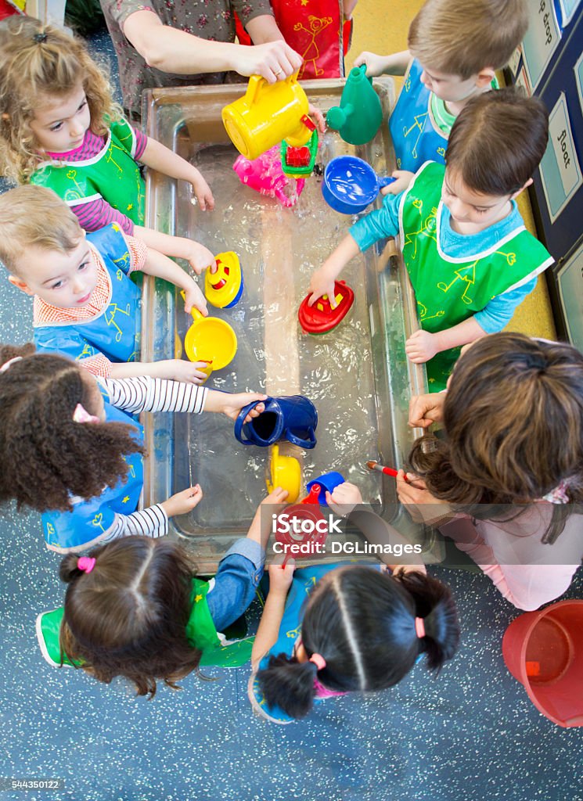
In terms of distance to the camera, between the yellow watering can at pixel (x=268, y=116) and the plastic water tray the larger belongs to the plastic water tray.
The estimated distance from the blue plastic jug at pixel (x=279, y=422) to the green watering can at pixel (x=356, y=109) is 0.67m.
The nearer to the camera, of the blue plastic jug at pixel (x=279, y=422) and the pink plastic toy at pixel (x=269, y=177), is the blue plastic jug.
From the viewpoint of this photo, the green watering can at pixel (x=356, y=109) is 1.45m away.
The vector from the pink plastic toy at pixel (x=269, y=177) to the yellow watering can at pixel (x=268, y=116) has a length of 0.28m.
